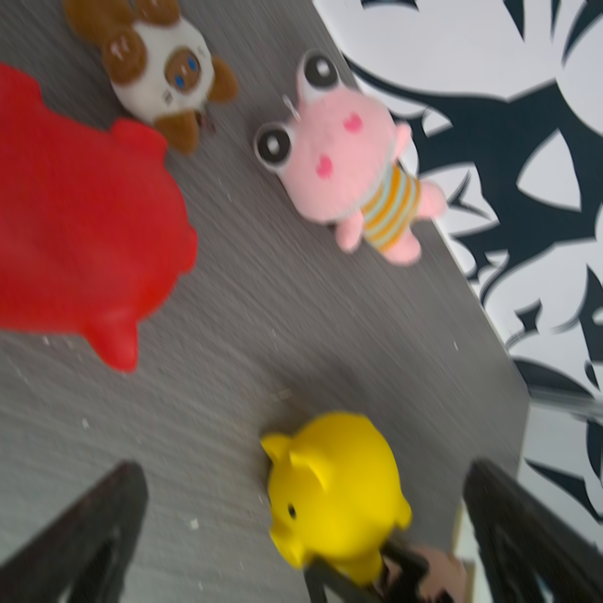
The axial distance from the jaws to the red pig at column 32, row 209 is 7cm.
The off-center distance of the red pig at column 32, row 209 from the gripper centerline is 10cm left.
